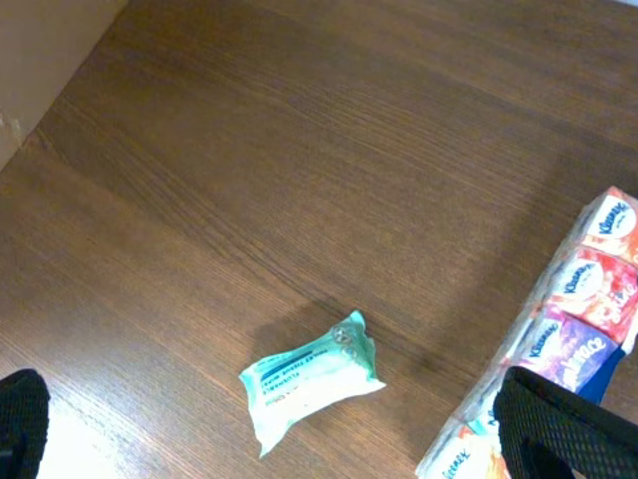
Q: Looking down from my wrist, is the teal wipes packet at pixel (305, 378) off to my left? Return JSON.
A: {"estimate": false}
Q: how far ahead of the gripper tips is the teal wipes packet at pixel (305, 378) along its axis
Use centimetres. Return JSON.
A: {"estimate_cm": 18.5}
